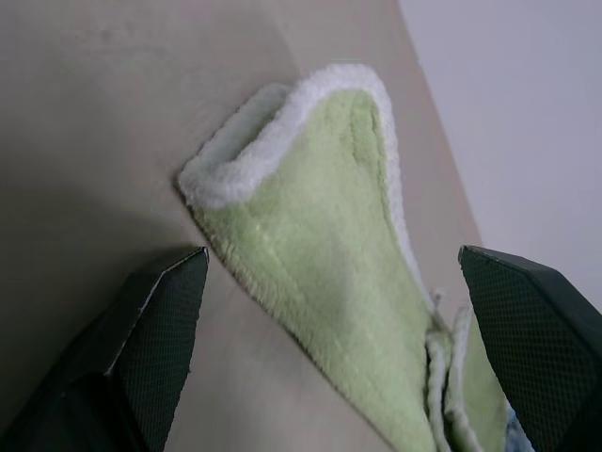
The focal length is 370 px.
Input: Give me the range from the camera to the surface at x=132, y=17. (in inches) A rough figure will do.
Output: 4
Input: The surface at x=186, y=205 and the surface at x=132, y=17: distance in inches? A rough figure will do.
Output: 2
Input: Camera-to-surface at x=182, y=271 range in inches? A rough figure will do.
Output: 3
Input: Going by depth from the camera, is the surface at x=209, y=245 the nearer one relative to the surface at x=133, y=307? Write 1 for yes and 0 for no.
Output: 0
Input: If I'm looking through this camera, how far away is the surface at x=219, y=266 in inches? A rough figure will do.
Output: 4
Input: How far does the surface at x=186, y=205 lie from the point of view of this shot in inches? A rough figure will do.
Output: 4
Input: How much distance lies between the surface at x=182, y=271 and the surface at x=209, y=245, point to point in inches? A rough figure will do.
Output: 1
